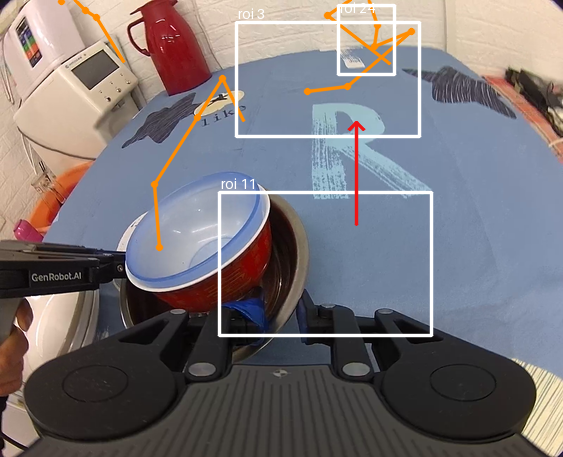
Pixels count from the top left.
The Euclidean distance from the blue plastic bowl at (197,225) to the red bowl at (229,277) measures 2.7 inches.
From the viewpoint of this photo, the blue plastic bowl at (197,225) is 7.0 inches away.
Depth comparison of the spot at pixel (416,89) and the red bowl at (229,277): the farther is the spot at pixel (416,89).
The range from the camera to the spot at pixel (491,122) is 10.5 inches.
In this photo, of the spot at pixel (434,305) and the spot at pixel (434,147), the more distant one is the spot at pixel (434,147).
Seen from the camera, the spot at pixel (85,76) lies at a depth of 19.3 inches.
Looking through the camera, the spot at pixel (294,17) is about 20.8 inches away.
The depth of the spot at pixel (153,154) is 15.9 inches.
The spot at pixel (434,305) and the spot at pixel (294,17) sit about 28.4 inches from each other.
